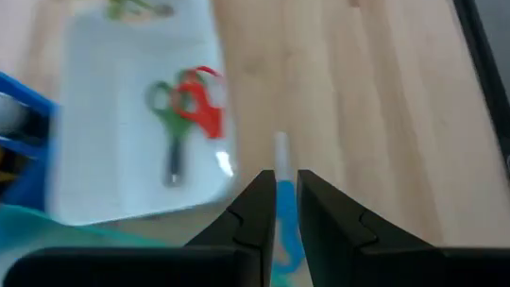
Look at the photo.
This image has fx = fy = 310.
Is the blue handle at pixel column 283, row 195 inside 40 cm of the manipulator's finger tips? Yep.
